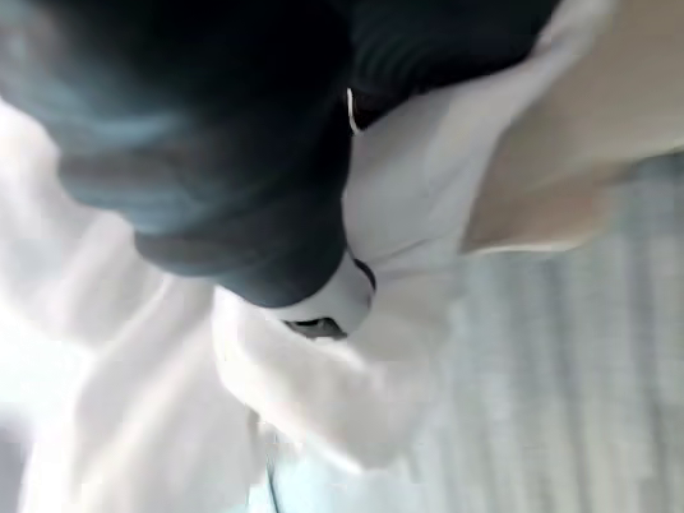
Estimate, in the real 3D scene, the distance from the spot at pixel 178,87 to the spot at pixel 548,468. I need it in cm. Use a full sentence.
The spot at pixel 178,87 and the spot at pixel 548,468 are 80.9 cm apart.

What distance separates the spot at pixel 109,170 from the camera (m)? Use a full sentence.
From the lens, the spot at pixel 109,170 is about 0.084 m away.

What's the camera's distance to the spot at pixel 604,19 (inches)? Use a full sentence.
The depth of the spot at pixel 604,19 is 7.3 in.

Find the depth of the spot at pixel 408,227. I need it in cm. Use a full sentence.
From the lens, the spot at pixel 408,227 is about 14.0 cm away.

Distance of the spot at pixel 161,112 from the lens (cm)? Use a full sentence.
Relative to the camera, the spot at pixel 161,112 sits at a depth of 9.9 cm.

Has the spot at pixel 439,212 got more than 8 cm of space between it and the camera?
yes

